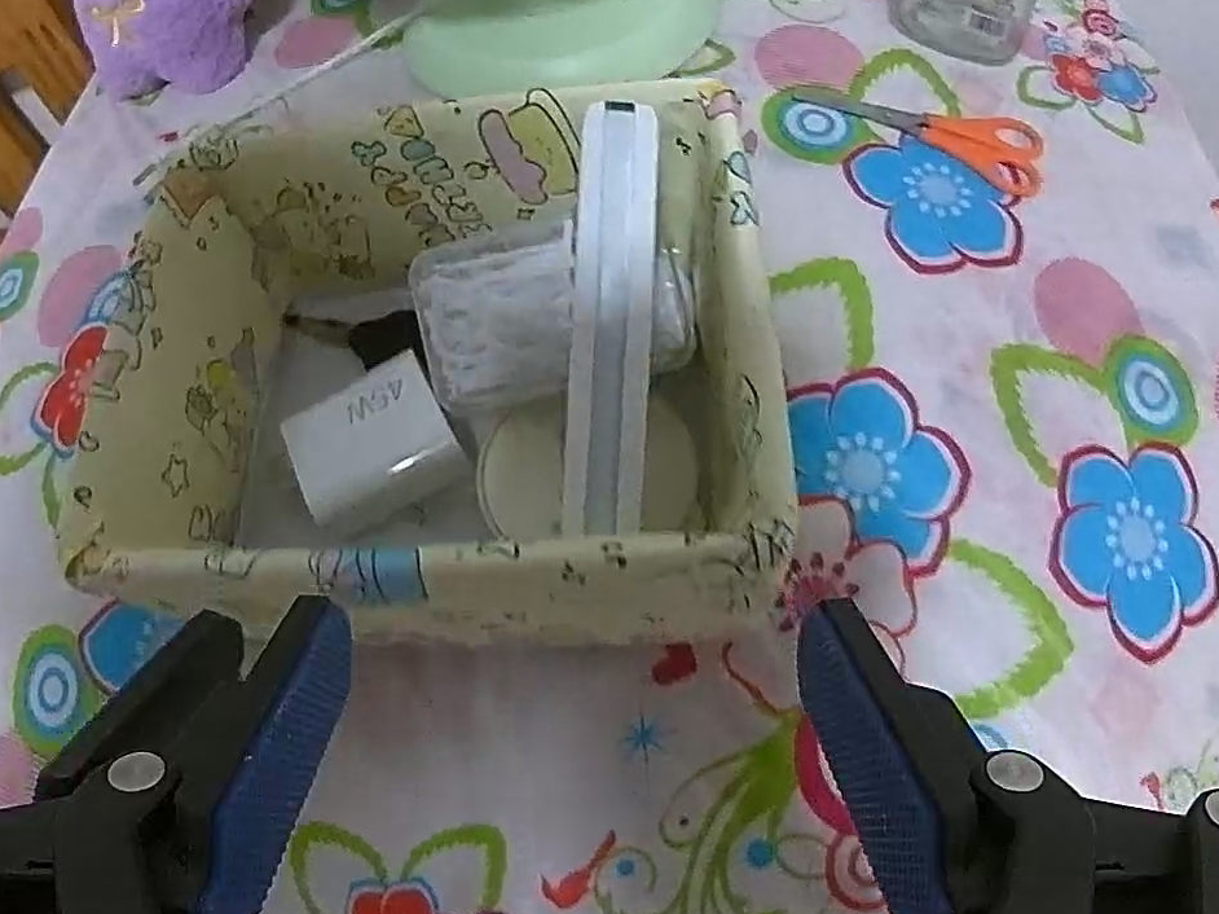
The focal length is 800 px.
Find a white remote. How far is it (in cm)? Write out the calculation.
Location: (612, 308)
Opposite edges: (571, 317), (653, 321)
Size in pixels = √((653 - 571)² + (321 - 317)²) = 82 px
True size ≈ 2.1 cm
Depth = focal length × true size / size in pixels = 800 × 2.1 / 82 = 20.5 cm
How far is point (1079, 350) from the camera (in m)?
0.276
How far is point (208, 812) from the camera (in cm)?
6.9
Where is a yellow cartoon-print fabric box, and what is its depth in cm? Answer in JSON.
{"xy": [755, 297], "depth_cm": 19.5}
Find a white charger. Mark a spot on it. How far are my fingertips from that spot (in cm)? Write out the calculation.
Where the fingertips would meet: pixel (579, 626), depth ≈ 12.9 cm
White charger: pixel (373, 439), depth ≈ 26.2 cm
Forward = object depth - fingertip depth = 26.2 - 12.9 = 13.3 cm
Right of the fingertips ≈ -6.8 cm
Down from the fingertips ≈ -2.5 cm
Total distance = √(forward² + right² + down²) = √(13.3² + (-6.8)² + (-2.5)²) = 15.1 cm
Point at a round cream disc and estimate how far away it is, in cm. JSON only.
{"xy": [528, 483], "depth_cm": 26.3}
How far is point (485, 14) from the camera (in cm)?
38.2
